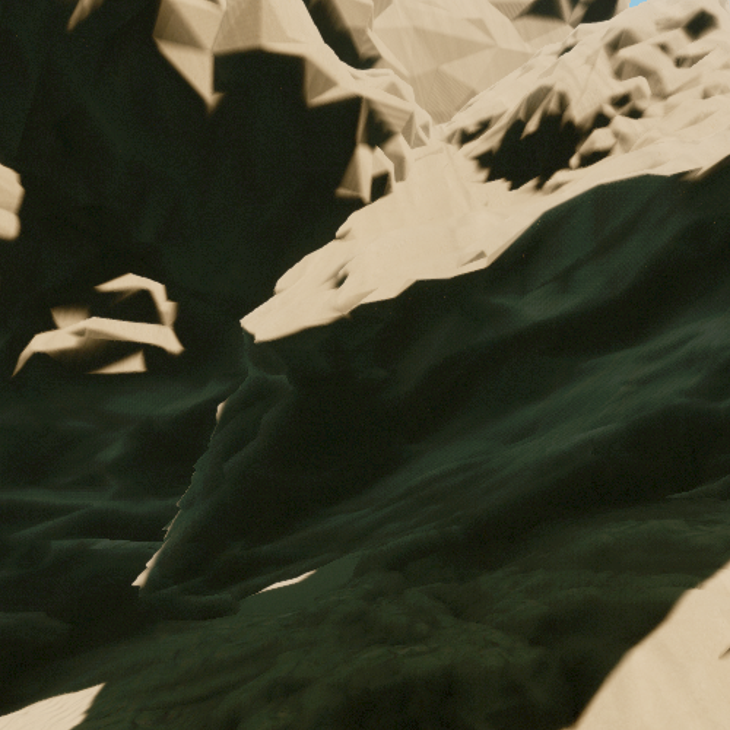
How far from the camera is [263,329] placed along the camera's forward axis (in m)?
5.82

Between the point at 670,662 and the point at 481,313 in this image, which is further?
the point at 670,662

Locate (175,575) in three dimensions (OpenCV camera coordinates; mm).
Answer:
(-2815, 3100, 7116)

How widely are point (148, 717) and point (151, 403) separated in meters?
6.11

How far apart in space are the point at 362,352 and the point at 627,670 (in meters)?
5.49

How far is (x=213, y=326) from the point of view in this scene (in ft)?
34.9

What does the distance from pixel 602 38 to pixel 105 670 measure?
19.1m

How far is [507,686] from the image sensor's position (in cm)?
686

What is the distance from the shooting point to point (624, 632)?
23.4ft

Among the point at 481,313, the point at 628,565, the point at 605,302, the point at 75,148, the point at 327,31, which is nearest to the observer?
the point at 481,313

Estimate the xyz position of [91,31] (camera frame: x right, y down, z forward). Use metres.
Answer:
(-5.52, -6.73, 8.84)

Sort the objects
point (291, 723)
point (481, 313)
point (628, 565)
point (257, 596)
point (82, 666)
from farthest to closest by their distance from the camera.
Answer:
point (257, 596), point (82, 666), point (628, 565), point (291, 723), point (481, 313)

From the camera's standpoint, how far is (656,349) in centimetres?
767

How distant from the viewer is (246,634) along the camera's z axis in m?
12.0

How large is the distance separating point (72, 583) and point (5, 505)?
3.70 meters

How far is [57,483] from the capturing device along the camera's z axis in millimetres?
12400

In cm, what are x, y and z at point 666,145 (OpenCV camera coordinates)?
(456, -335, 694)

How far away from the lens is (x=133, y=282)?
371 inches

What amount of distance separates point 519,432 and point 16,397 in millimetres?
10296

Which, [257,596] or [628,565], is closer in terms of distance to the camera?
[628,565]

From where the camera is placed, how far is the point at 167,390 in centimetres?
1085

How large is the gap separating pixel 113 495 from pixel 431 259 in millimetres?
13243

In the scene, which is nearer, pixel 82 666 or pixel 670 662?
pixel 670 662
